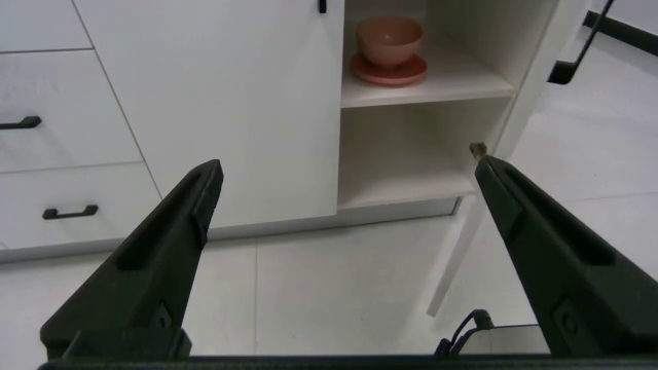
Less than 980 mm from the camera: is that where the flat pink plate located at column 389, row 74 is? (yes/no) Answer: Yes.
Less than 2000 mm from the camera: is that where the surface at column 313, row 159 is? (yes/no) Answer: Yes.
Less than 1000 mm from the camera: is that where the surface at column 323, row 148 is? (yes/no) Answer: Yes.
